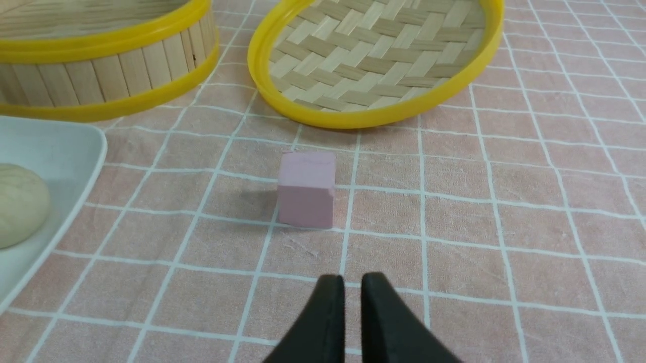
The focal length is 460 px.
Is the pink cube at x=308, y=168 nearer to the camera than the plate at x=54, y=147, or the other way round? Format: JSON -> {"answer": "pink cube"}
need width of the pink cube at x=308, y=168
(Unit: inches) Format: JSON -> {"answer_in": 1.3}
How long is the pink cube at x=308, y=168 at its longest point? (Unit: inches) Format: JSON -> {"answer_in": 1.9}
